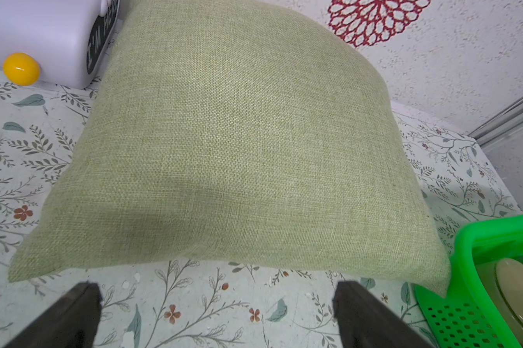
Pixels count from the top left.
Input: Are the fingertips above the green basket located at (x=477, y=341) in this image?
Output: Yes.
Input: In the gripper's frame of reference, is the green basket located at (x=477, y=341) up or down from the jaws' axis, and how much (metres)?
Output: Down 0.184 metres.
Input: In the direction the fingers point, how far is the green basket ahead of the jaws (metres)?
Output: About 0.084 metres.
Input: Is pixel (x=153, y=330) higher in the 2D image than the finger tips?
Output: No.
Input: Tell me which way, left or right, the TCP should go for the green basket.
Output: Right.
